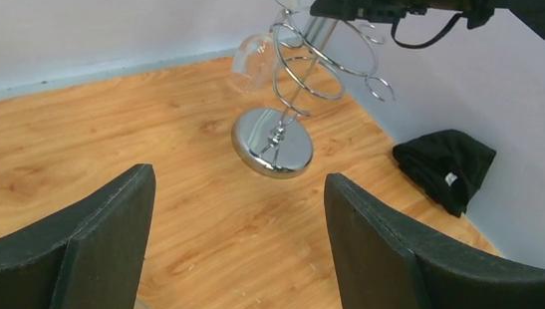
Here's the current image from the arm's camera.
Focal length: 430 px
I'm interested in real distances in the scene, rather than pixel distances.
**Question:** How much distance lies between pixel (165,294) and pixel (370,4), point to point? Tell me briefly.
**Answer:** As the crow flies, pixel (165,294) to pixel (370,4) is 41.8 cm.

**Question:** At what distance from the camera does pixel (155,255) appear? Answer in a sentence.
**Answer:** Seen from the camera, pixel (155,255) lies at a depth of 55.3 cm.

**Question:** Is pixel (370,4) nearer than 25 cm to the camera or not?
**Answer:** no

